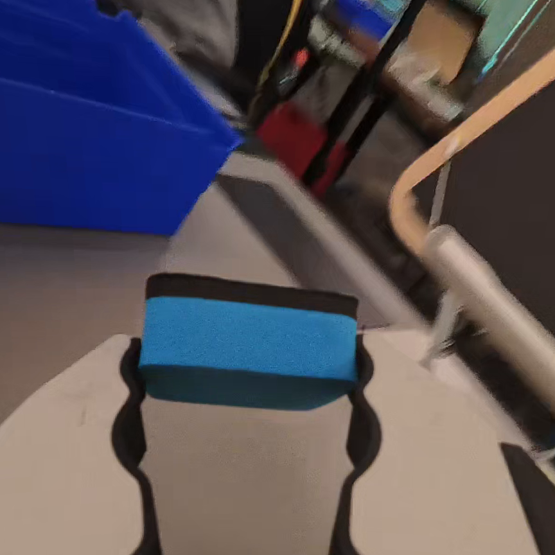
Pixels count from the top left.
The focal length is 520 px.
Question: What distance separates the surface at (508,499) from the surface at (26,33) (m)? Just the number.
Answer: 0.537

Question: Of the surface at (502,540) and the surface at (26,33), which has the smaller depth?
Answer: surface at (502,540)

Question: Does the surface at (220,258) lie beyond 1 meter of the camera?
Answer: no

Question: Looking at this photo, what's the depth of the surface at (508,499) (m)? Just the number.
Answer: 0.076

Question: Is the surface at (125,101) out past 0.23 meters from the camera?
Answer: yes

